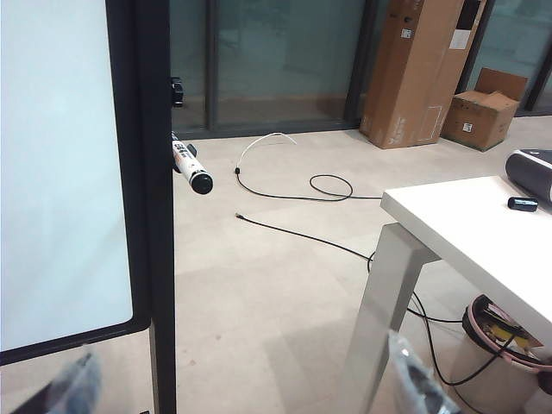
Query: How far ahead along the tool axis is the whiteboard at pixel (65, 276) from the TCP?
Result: That'd be 17.9 cm.
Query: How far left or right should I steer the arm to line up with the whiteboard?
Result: It comes to 17.1 cm left.
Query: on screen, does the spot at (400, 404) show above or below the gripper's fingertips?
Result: In the picture, the spot at (400, 404) is below the gripper's fingertips.
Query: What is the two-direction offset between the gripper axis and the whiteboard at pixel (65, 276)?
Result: Go 17.1 cm left and 13.6 cm down.
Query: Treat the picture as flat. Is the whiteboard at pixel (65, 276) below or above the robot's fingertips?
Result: The whiteboard at pixel (65, 276) appears above the robot's fingertips in the picture.
